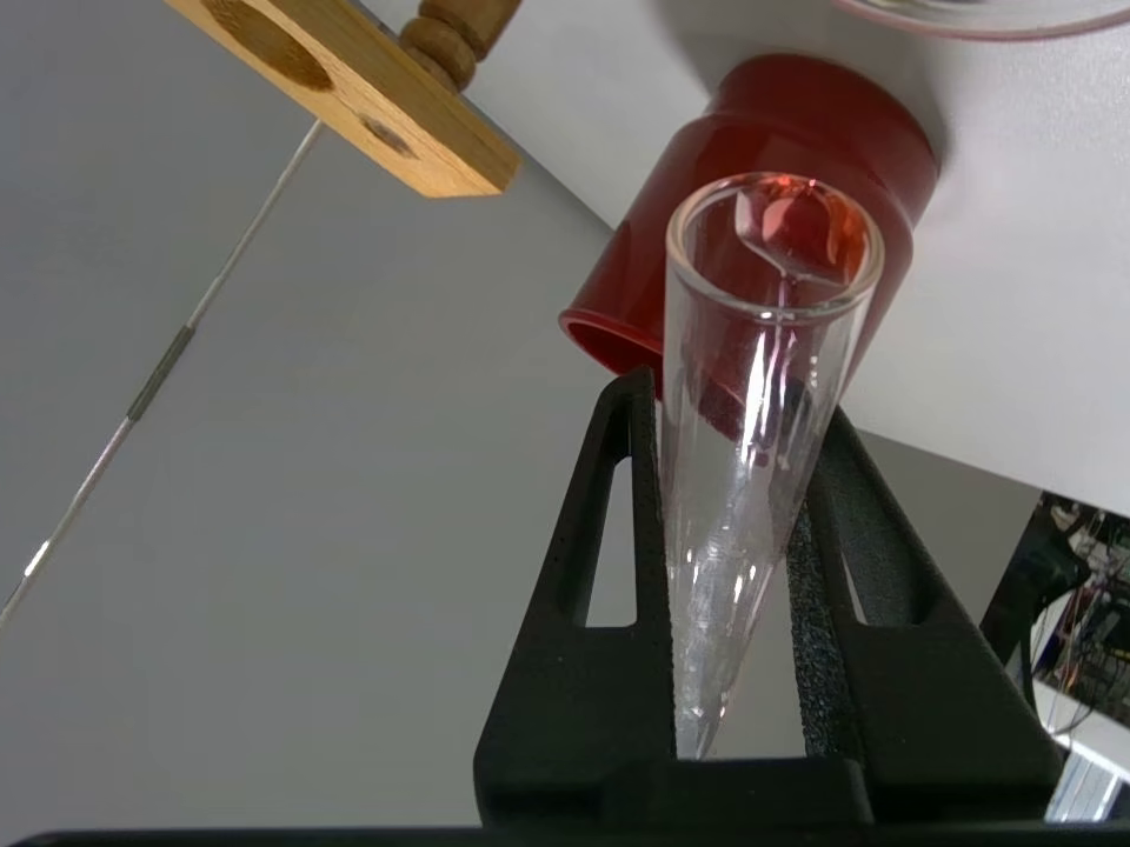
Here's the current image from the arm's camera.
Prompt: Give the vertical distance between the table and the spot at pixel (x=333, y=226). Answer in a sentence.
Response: It's 8.4 cm up.

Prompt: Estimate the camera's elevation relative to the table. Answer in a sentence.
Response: The camera is at 12.5 cm.

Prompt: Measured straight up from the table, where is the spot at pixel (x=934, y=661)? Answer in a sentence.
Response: It's 12.4 cm up.

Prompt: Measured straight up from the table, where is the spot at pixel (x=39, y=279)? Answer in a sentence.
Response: Its height is 16.2 cm.

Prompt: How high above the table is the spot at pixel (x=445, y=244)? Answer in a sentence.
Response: Its height is 6.1 cm.

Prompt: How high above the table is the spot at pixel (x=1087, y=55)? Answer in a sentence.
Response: It's 0.0 cm up.

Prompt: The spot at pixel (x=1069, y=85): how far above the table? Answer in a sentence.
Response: It's 0.0 cm up.

